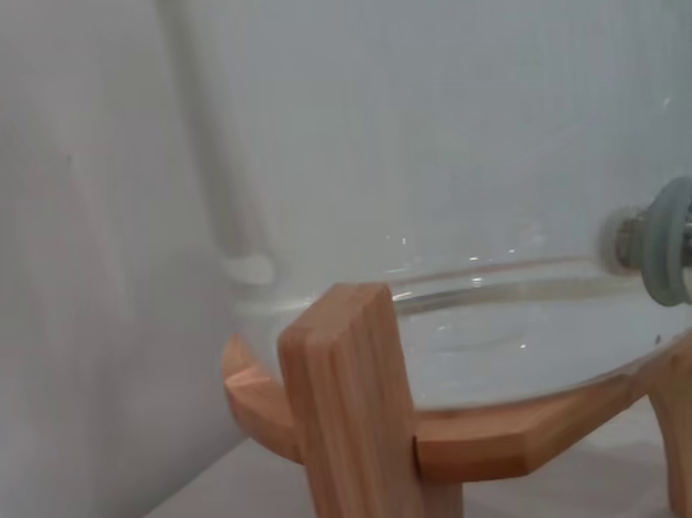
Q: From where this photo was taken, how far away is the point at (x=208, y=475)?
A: Somewhere near 16.1 inches.
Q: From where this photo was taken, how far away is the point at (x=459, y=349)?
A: Somewhere near 9.5 inches.
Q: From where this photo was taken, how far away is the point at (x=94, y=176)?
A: Somewhere near 14.6 inches.
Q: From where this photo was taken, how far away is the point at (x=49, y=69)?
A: Somewhere near 13.8 inches.
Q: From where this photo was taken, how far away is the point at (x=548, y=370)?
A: Somewhere near 8.6 inches.
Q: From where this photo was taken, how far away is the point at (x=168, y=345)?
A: Somewhere near 16.2 inches.
